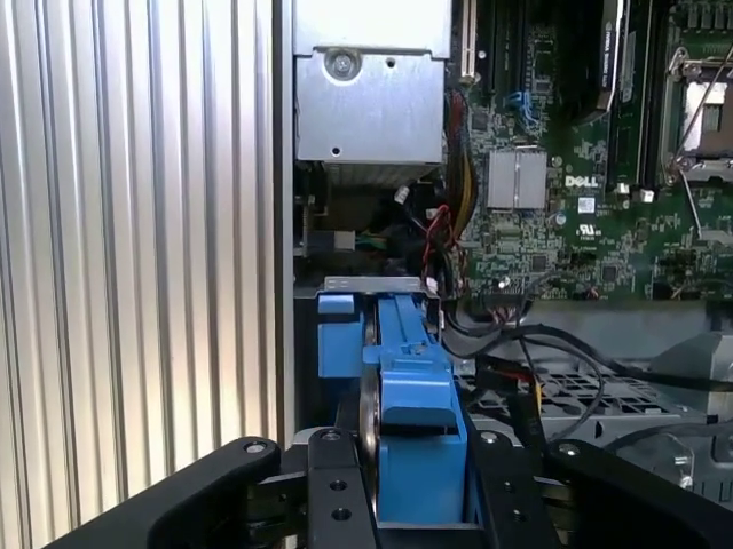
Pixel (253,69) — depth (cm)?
34.5 cm

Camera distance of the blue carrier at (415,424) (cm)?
11.0 cm

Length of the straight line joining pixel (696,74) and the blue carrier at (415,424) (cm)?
38.2 cm

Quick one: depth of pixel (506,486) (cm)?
9.4 cm

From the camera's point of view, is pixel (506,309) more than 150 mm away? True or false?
true

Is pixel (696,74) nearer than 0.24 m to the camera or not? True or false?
false

